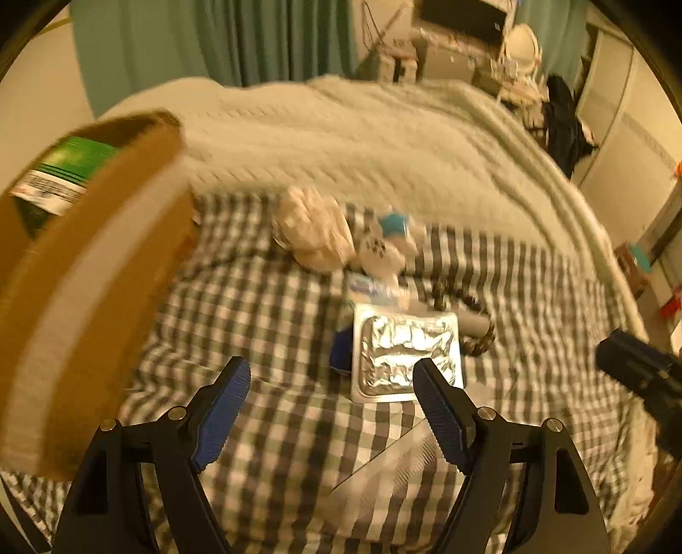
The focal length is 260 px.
Does the foil blister pack at 407,356 or pixel 483,292 sit farther from the camera?
=> pixel 483,292
Tell me how far into the scene the checked sheet at 273,426 sits, measured from the camera.
=> 0.150 m
Which is more close to camera, pixel 204,83 or pixel 553,308?
=> pixel 553,308
Compared with pixel 211,430, is pixel 173,304 closer to the camera?
=> no
